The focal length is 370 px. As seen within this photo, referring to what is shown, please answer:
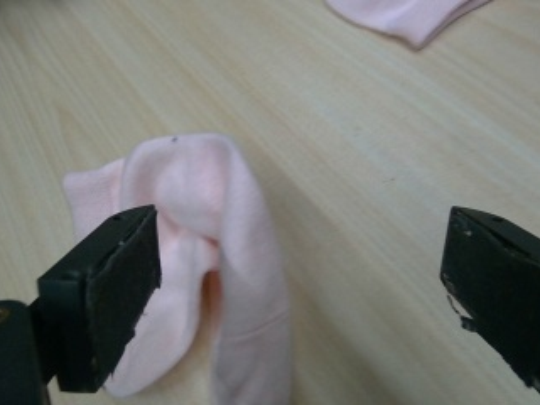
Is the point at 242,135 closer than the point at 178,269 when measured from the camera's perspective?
No

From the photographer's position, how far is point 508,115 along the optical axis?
0.149 m

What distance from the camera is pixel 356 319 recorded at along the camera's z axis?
0.131 metres

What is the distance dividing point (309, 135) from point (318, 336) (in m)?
0.084

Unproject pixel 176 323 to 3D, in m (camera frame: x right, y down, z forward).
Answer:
(-0.035, 0.045, 0.136)

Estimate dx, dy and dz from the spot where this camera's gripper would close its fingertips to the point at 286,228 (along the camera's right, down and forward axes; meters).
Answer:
(-0.002, 0.004, 0.036)

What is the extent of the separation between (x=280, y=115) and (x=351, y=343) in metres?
0.101

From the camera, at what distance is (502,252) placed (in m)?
0.071

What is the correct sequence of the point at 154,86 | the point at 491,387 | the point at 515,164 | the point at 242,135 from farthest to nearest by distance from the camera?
the point at 154,86
the point at 242,135
the point at 515,164
the point at 491,387

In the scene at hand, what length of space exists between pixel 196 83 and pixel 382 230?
117 millimetres

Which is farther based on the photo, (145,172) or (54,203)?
(54,203)

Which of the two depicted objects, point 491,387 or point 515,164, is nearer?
point 491,387

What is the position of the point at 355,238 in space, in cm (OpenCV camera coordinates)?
(3.3, 1.4, 14.2)

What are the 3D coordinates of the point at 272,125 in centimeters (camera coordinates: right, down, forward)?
(0.1, -3.5, 16.8)

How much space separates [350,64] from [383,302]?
10.9 centimetres

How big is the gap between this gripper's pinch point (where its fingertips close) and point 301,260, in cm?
3.4

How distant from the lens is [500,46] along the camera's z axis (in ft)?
0.530

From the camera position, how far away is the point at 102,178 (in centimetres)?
16.5

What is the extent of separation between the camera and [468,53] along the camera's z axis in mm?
163

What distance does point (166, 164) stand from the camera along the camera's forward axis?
5.40 inches

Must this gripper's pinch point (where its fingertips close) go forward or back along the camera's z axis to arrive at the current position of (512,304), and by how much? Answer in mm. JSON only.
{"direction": "back", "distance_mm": 43}

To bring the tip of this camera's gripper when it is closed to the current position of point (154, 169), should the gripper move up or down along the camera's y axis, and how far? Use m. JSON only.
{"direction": "up", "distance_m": 0.019}

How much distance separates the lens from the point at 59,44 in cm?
21.8

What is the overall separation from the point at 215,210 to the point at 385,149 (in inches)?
2.97

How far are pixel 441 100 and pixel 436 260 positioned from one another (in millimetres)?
70

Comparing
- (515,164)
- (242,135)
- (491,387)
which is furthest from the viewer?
(242,135)

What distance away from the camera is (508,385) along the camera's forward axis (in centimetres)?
11.6
